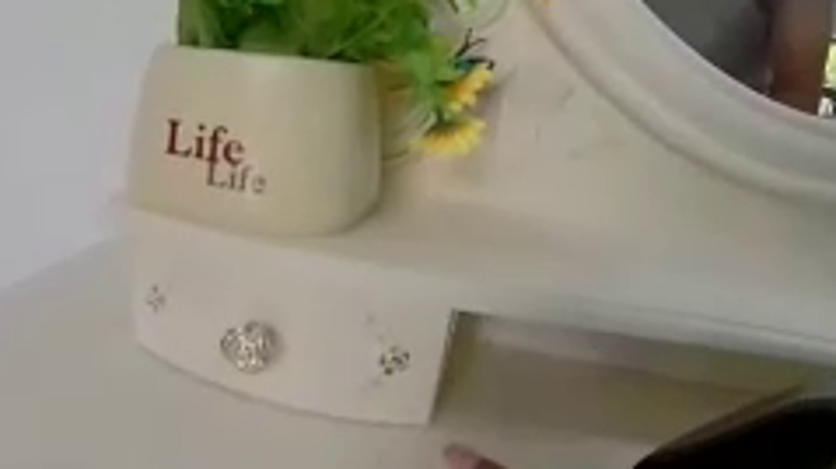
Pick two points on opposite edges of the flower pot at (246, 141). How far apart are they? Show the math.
True size ≈ 7.2 cm
Opposite edges: (249, 228), (267, 57)
Size in the image = sqrt((267 - 249)^2 + (228 - 57)^2) = 172 px
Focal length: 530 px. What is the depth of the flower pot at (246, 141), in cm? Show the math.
Depth = focal length * true size / size in the image = 530 * 7.2 / 172 = 22.2 cm
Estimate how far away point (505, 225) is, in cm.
29.4
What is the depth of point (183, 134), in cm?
22.0
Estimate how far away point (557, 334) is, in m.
0.338
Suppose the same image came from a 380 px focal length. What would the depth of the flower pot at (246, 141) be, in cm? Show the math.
Depth = focal length * true size / size in the image = 380 * 7.2 / 172 = 15.9 cm
